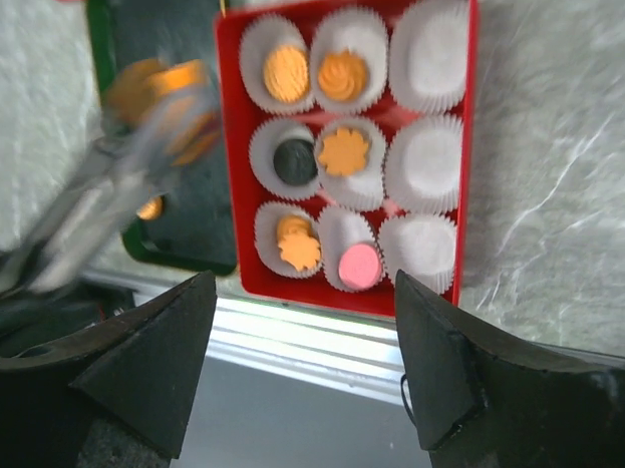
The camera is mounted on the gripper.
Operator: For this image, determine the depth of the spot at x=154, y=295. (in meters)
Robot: Around 0.536 meters.
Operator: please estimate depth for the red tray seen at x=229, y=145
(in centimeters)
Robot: Looks like 35.0 centimeters.
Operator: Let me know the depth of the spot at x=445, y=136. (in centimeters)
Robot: It's about 32.3 centimeters away.
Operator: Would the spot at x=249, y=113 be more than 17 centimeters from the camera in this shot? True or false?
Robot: True.
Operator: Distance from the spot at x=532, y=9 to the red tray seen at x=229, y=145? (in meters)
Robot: Roughly 0.257 meters.
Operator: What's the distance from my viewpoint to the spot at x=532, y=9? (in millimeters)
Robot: The camera is 280 millimeters from the spot at x=532, y=9.
